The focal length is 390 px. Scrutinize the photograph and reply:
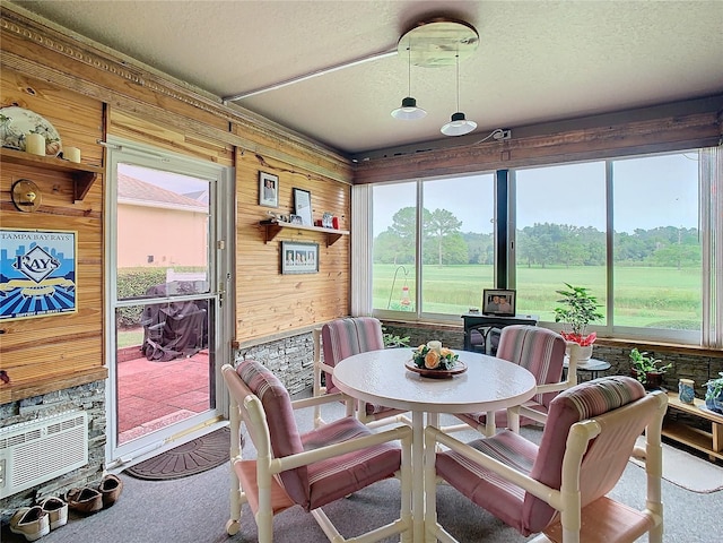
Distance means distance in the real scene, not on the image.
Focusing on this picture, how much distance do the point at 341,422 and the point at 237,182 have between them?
2.23 metres

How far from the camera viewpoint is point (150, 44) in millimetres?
2365

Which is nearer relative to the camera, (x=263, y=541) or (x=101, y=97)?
(x=263, y=541)

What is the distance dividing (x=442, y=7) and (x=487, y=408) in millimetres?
2028

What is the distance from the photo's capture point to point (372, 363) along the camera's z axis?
7.97ft

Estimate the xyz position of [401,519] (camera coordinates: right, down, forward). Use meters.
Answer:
(0.18, 1.10, 1.71)

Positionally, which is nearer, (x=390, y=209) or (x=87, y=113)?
(x=87, y=113)

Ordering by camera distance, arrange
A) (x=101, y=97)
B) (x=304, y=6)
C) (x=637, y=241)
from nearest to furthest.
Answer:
(x=304, y=6)
(x=101, y=97)
(x=637, y=241)

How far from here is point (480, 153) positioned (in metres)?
4.12

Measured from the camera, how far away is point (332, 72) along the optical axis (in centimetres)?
276

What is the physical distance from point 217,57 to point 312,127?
1.49m

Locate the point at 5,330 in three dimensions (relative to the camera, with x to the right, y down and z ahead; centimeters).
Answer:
(-184, 31, 200)

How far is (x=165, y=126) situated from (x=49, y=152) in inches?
32.7

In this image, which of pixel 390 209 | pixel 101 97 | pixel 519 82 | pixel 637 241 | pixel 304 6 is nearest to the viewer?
pixel 304 6

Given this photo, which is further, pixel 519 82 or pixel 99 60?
pixel 519 82

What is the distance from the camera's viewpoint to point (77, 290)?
2277 mm

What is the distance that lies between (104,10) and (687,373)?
15.8ft

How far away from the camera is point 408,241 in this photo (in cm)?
469

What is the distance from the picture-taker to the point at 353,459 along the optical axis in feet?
5.77

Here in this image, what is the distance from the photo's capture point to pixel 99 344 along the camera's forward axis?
2396mm

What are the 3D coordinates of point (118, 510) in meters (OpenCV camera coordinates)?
(-1.35, 1.33, 2.15)

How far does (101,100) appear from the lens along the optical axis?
2385mm

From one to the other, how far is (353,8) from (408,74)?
848mm
